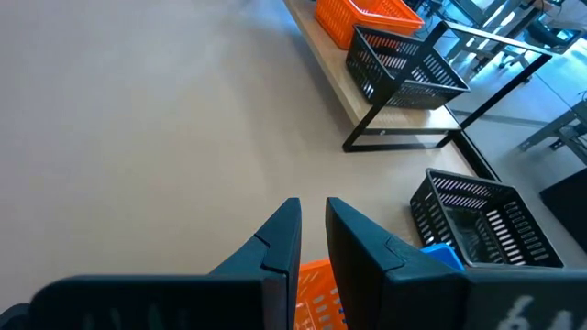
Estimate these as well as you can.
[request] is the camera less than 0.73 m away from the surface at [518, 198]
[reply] yes
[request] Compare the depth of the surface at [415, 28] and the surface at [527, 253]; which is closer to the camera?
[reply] The surface at [527, 253] is closer.
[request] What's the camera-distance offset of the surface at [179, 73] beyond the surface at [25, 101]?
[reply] I'd say 0.093 m.
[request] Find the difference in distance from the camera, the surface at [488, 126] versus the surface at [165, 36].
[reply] 1.912 m farther.
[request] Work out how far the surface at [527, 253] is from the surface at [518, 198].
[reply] About 0.068 m, straight-line.
